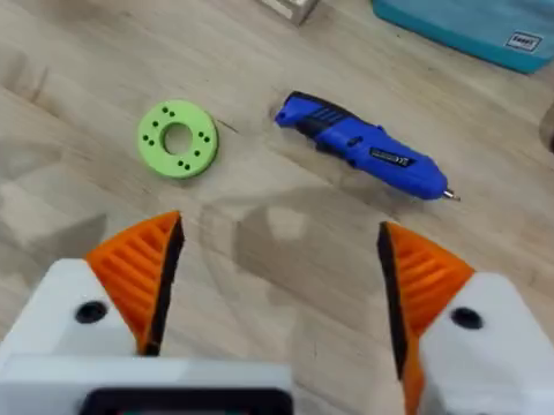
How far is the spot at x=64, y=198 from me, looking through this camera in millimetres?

488

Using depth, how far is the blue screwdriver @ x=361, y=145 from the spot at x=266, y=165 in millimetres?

113

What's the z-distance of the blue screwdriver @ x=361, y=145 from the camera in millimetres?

460

